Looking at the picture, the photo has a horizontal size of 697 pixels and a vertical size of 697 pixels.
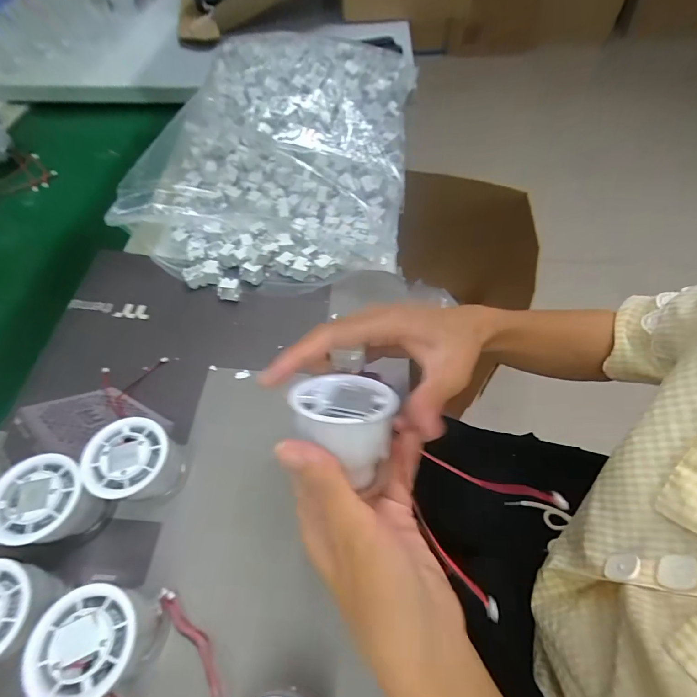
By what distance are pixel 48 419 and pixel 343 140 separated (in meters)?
0.442

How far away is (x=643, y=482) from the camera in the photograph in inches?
9.88

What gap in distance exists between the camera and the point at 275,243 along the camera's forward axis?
427 mm

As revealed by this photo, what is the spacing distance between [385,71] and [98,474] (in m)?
0.594

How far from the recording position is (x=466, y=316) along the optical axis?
0.270 meters

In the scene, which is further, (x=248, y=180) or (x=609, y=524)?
(x=248, y=180)

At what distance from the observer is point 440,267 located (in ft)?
4.181

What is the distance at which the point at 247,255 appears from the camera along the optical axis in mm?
404

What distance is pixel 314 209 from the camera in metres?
0.453

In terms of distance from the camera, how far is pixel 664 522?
23.2cm

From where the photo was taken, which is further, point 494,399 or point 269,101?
point 494,399

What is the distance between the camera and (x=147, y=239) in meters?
0.414

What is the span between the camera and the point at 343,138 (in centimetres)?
46.2

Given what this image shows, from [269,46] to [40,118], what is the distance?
1.502 ft

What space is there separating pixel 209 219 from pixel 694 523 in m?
0.511

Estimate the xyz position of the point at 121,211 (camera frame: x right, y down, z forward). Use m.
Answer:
(-0.246, -0.148, 0.397)

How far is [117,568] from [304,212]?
1.320ft

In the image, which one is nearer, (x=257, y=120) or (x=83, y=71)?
(x=257, y=120)

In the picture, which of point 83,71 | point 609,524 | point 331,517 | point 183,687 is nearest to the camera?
point 331,517

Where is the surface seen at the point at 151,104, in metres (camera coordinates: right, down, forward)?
(-0.330, -0.409, 0.620)

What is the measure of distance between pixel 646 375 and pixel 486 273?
3.525 ft

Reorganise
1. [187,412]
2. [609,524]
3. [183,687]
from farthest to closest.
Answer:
1. [187,412]
2. [609,524]
3. [183,687]

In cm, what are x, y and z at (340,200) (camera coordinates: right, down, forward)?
(-0.9, -18.6, 45.8)
